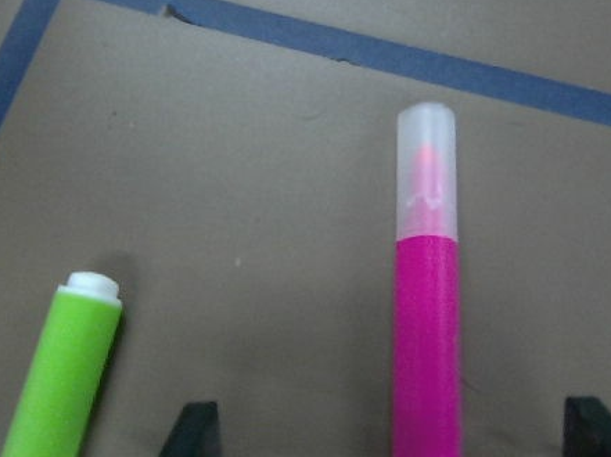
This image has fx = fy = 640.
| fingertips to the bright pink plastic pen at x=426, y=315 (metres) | 0.031 |
